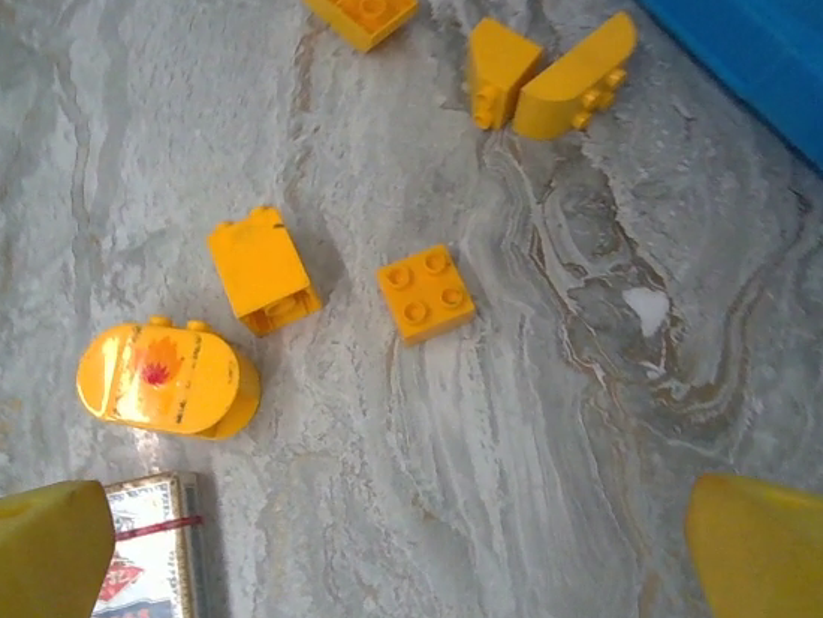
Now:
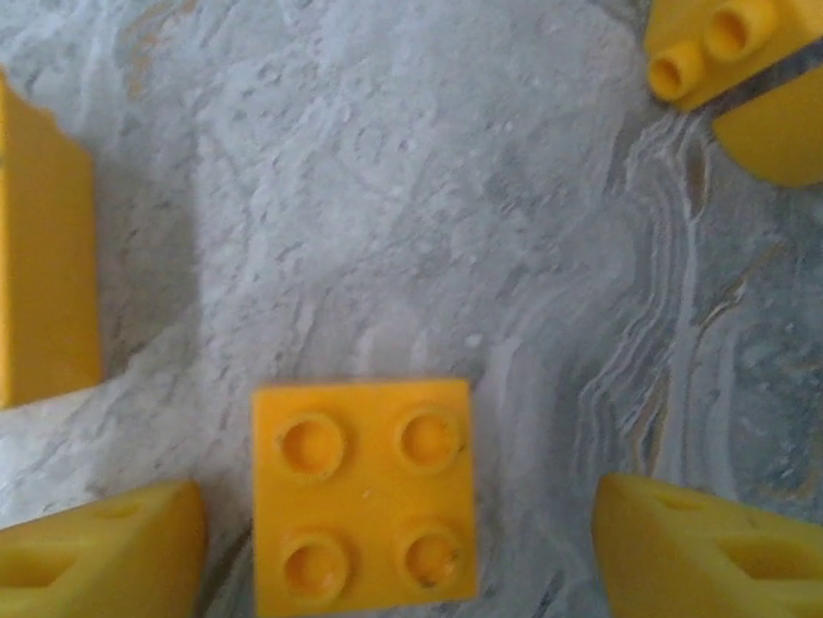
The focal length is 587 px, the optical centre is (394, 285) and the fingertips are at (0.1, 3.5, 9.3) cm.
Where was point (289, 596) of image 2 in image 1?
[408, 320]
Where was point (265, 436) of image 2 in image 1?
[383, 281]
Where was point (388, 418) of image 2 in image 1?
[419, 261]
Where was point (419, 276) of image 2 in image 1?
[420, 229]
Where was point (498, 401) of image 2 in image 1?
[469, 260]
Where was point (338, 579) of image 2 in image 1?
[422, 310]
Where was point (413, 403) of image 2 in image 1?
[426, 254]
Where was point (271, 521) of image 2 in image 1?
[395, 302]
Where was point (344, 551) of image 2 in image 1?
[421, 302]
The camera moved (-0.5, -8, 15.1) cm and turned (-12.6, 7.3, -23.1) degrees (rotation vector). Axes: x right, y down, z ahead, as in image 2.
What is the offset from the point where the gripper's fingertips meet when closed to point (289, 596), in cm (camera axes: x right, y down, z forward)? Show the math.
In image 1: (408, 320)
Lens distortion: small
Corrected for the turn = (408, 320) rotated by (12.6, -7.3, 23.1) degrees = (345, 181)
Parallax in y = 181 - 596 = -415 px
Pixels from centre = 181 - 285 = -104 px
Depth = (focal length · move down - pixels from centre · move ahead) / parallax = (587 · (-8) - (-104) · 15.1) / (-415) = (-4696 - (-1570.4)) / (-415) = -3125.6 / (-415) = 7.5 cm
Right of the camera = (x - centre x) · depth / focal length = (289 - 394) · 7.5 / 587 = -1.3 cm
Down from the camera = (y - centre y) · depth / focal length = (596 - 285) · 7.5 / 587 = 4.0 cm
Offset = (right, down, depth) - fingertips = (-1.3, 4.0, 7.5) - (0.1, 3.5, 9.3) = (-1.4, 0.5, -1.8) cm
If I closed now, would that point be between the fingertips? yes
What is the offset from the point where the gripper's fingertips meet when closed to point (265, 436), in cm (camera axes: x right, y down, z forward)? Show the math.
In image 1: (383, 281)
Lens distortion: small
Corrected for the turn = (383, 281) rotated by (12.6, -7.3, 23.1) degrees = (337, 133)
Parallax in y = 133 - 436 = -303 px
Pixels from centre = 133 - 285 = -152 px
Depth = (focal length · move down - pixels from centre · move ahead) / parallax = (587 · (-8) - (-152) · 15.1) / (-303) = (-4696 - (-2295.2)) / (-303) = -2400.8 / (-303) = 7.9 cm
Right of the camera = (x - centre x) · depth / focal length = (265 - 394) · 7.9 / 587 = -1.7 cm
Down from the camera = (y - centre y) · depth / focal length = (436 - 285) · 7.9 / 587 = 2.0 cm
Offset = (right, down, depth) - fingertips = (-1.7, 2.0, 7.9) - (0.1, 3.5, 9.3) = (-1.8, -1.5, -1.4) cm
If I closed now, would that point be between the fingertips? no
